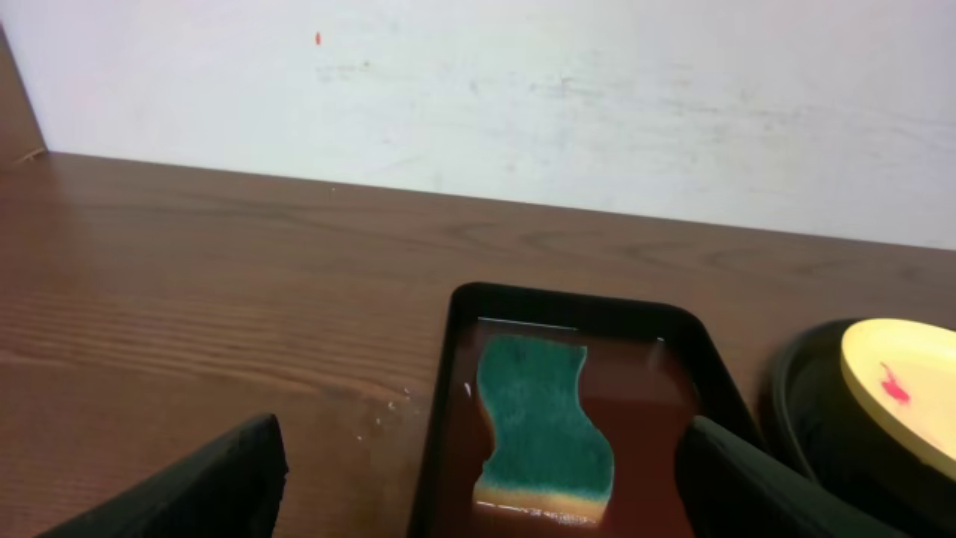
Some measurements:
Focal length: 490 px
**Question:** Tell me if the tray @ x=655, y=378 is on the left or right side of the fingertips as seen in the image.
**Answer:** right

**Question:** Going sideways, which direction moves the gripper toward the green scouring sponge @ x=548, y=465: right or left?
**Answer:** right

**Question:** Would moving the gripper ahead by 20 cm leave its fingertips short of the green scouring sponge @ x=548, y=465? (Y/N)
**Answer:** N

